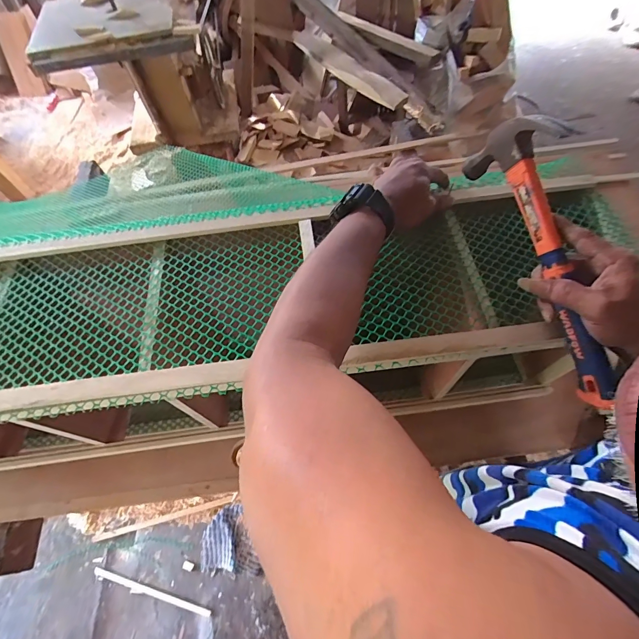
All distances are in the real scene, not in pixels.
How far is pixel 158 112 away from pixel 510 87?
6.049ft

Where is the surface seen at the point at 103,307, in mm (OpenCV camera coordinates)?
(-281, -15, 458)

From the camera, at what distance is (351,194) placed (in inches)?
16.31

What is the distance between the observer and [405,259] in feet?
1.544

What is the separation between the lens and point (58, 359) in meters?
0.427

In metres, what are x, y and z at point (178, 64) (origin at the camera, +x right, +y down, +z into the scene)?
(-0.735, -1.328, 1.840)

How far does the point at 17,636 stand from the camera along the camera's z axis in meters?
1.346

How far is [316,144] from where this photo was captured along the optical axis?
7.358 feet

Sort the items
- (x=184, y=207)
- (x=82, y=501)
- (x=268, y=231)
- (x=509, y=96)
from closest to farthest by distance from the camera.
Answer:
(x=268, y=231) → (x=82, y=501) → (x=184, y=207) → (x=509, y=96)

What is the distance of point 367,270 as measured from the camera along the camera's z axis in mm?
348

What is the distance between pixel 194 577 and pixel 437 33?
9.201 feet

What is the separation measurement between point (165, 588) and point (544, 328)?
1.637 m

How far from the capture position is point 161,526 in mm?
1451

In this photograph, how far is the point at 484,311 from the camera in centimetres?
43.0

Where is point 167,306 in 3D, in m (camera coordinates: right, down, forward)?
(-0.195, -0.016, 0.451)

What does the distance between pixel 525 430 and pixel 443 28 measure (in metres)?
2.112

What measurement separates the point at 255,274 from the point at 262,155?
1.958 m

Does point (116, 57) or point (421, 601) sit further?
point (116, 57)

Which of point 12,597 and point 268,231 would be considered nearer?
point 268,231

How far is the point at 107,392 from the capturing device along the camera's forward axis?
396mm

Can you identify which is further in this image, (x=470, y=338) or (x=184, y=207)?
(x=184, y=207)

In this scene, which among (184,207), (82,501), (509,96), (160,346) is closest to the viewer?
(160,346)

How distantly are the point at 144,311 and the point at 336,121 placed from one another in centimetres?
250.8
